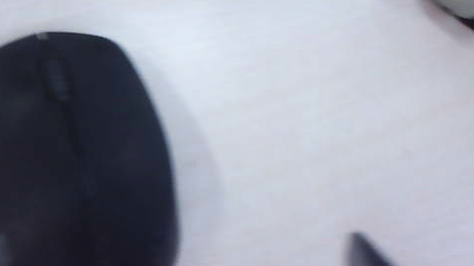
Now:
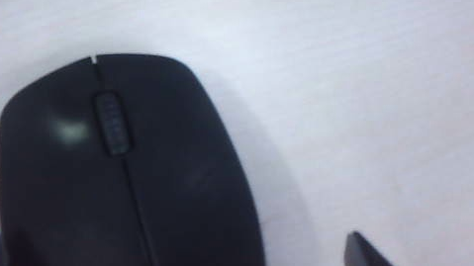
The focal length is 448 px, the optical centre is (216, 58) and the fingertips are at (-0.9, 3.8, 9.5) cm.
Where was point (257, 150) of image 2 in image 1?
[174, 112]
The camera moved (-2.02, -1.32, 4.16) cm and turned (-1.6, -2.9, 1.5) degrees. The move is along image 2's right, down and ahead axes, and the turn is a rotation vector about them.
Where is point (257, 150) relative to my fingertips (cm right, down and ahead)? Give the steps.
In image 1: (174, 112)
Lens distortion: small
With the camera's turn undone = (174, 112) rotated by (1.6, 2.9, -1.5) degrees = (198, 100)
Disparity in x = 198 - 257 = -59 px
Pixels from centre = 198 - 216 = -18 px
Depth = (focal length · move right - pixels from centre · move ahead) / disparity = (448 · (-2.02) - (-18) · 4.16) / (-59) = (-904.96 - (-74.88)) / (-59) = -830.08 / (-59) = 14.1 cm
Right of the camera = (x - centre x) · depth / focal length = (257 - 216) · 14.1 / 448 = 1.3 cm
Down from the camera = (y - centre y) · depth / focal length = (150 - 58) · 14.1 / 448 = 2.9 cm
Offset = (right, down, depth) - fingertips = (1.3, 2.9, 14.1) - (-0.9, 3.8, 9.5) = (2.2, -0.9, 4.6) cm
Between the fingers? no
